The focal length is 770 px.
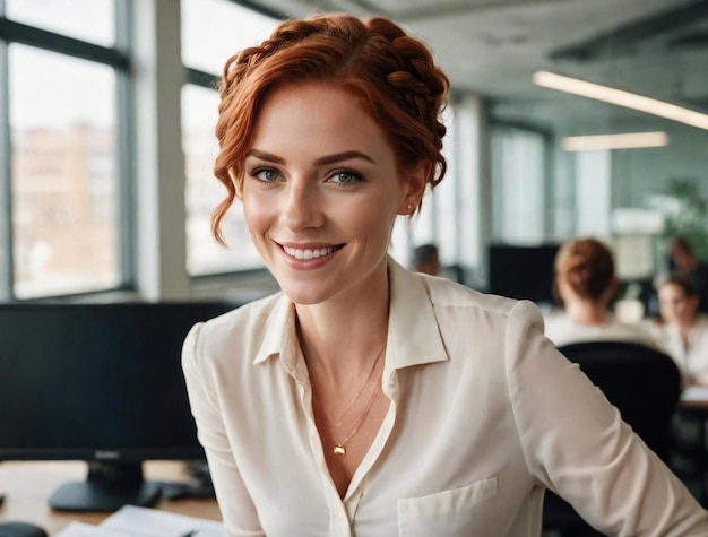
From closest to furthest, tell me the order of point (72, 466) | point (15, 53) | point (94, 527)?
point (94, 527) < point (72, 466) < point (15, 53)

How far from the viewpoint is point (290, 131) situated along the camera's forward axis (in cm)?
107

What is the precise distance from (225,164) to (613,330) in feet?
7.70

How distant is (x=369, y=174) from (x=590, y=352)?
1423 mm

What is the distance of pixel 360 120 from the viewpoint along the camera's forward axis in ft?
3.51

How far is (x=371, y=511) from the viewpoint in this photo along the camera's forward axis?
1169mm

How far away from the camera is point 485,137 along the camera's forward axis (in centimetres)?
1083

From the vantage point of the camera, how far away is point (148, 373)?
1.84 meters

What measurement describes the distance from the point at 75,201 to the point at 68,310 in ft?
12.2

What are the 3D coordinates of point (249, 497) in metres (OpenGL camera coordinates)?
(-0.18, -0.39, -1.31)

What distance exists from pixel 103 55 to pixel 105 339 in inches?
159

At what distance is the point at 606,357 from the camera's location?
7.47ft

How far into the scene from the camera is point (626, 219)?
7961 mm

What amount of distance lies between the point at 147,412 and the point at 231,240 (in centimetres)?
478

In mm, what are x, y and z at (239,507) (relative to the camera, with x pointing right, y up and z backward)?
(-194, -404, -1308)

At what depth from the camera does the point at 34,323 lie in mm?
1839

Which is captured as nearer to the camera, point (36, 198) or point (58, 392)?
point (58, 392)

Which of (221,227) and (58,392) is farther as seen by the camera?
(58,392)

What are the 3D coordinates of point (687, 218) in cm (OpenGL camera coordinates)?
(315, 47, -730)

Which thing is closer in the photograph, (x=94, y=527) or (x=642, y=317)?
(x=94, y=527)

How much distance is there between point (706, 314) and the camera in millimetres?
4805

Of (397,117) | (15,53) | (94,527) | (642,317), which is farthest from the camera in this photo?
(642,317)

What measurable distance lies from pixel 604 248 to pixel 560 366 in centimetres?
231
